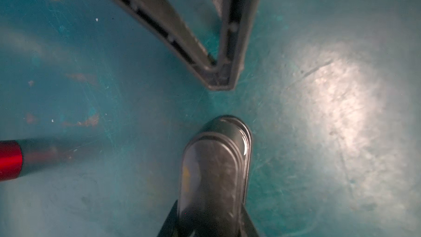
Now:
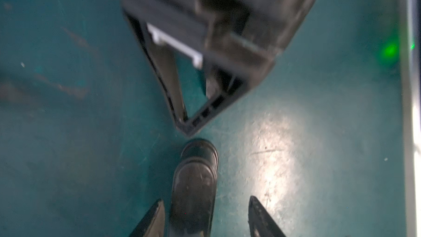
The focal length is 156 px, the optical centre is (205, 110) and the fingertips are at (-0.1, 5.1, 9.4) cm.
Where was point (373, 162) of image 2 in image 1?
out of view
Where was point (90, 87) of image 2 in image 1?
[99, 110]
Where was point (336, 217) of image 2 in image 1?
out of view
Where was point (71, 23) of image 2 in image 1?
[68, 66]
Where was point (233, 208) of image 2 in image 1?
[290, 169]
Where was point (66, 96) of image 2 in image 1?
[86, 129]
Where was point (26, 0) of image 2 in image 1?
[38, 70]
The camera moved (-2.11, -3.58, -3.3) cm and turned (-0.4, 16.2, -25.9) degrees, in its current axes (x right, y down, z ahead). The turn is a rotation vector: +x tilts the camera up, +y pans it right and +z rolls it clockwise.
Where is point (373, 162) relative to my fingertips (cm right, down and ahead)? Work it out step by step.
In image 1: out of view, so can't triangulate
Depth by eye: about 15.5 cm
Right of the camera: about 16.7 cm
Down from the camera: about 4.8 cm
From the fingertips = (right, down, depth) - fingertips = (16.7, 4.8, 15.5) - (-0.1, 5.1, 9.4) = (16.8, -0.3, 6.1) cm
Would closing now pinch that exact spot? no
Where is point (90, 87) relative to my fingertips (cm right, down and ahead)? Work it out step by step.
In image 1: (99, 110)
Lens distortion: small
Corrected for the turn = (99, 110) rotated by (0.4, -16.2, 25.9) degrees = (34, 37)
Shift in x = 34 - 90 = -56 px
Pixels from centre = 34 - 205 = -171 px
Depth = (focal length * move right - pixels from centre * move ahead) / shift = (156 * (-2.11) - (-171) * (-3.3)) / (-56) = (-329.16 - 564.3) / (-56) = -893.46 / (-56) = 16.0 cm
Right of the camera = (x - centre x) * depth / focal length = (90 - 205) * 16.0 / 156 = -11.8 cm
Down from the camera = (y - centre y) * depth / focal length = (87 - 110) * 16.0 / 156 = -2.4 cm
From the fingertips = (right, down, depth) - fingertips = (-11.8, -2.4, 16.0) - (-0.1, 5.1, 9.4) = (-11.7, -7.5, 6.6) cm
Would closing now pinch that exact spot? no
